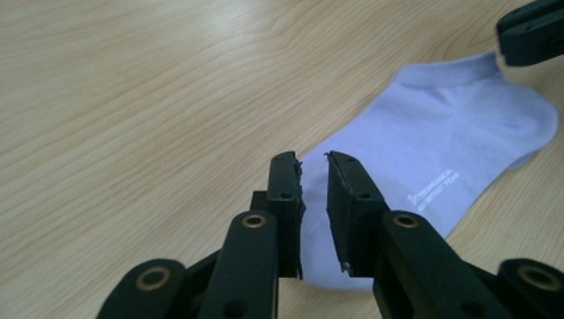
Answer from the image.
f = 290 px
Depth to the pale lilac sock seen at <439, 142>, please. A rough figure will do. Estimated at 180 mm.
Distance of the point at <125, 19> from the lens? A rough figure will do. Maybe 234 mm.
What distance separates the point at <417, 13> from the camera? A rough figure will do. That's 253 mm.
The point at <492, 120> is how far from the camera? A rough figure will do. It's 189 mm away.
